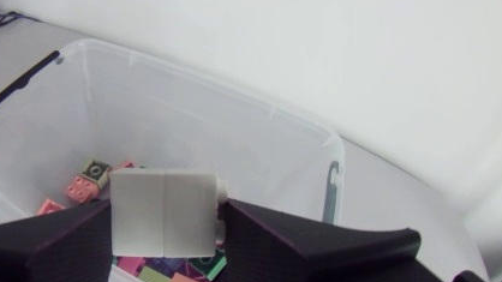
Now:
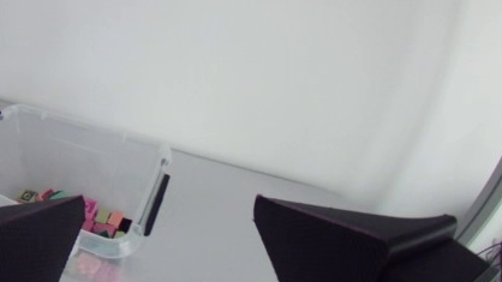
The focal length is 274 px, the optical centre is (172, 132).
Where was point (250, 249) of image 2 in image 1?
hidden
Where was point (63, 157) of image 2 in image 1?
[157, 124]
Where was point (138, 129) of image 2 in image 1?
[244, 77]
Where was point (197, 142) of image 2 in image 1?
[317, 105]
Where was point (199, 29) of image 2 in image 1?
out of view
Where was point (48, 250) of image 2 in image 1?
on the gripper
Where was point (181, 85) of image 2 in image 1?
[313, 32]
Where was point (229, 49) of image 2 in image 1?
out of view
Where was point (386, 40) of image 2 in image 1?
out of view
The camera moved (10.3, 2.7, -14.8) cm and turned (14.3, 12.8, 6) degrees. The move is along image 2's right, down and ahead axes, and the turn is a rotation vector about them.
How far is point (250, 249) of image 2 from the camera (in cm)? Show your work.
Match in image 1: hidden, so can't triangulate
Depth ≈ 44.5 cm
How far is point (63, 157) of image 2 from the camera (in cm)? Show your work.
Match in image 1: (157, 124)
Lens distortion: too large to triangulate
Depth ≈ 42.3 cm
